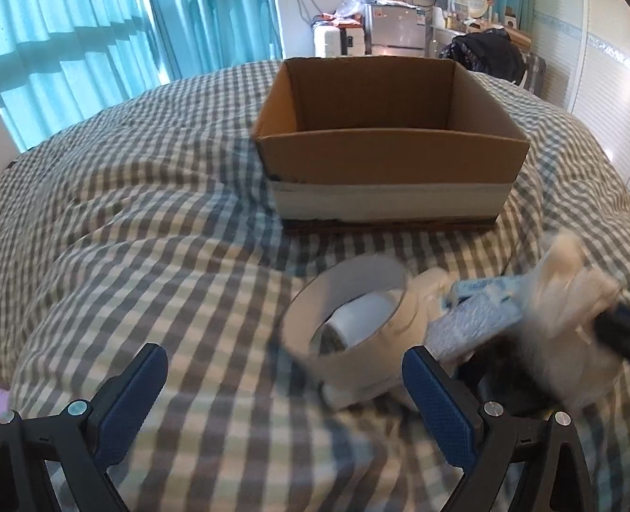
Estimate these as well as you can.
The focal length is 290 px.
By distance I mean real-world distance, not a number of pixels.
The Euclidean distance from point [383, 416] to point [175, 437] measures 11.5 cm.
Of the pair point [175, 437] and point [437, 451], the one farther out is point [437, 451].
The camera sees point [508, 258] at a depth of 23.7 cm.
